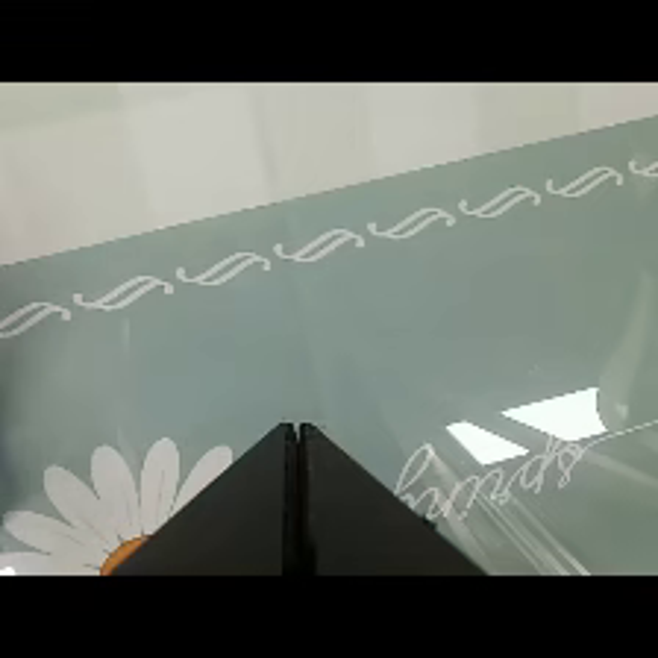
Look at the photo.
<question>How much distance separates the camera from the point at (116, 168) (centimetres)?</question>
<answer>22.8 centimetres</answer>
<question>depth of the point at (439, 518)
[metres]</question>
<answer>0.305 metres</answer>
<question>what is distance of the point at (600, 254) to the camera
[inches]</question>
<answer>11.1 inches</answer>
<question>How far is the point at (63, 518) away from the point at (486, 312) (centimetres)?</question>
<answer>18.0 centimetres</answer>
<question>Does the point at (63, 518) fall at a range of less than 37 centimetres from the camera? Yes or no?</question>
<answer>yes</answer>
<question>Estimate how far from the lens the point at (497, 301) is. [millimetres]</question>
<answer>279 millimetres</answer>
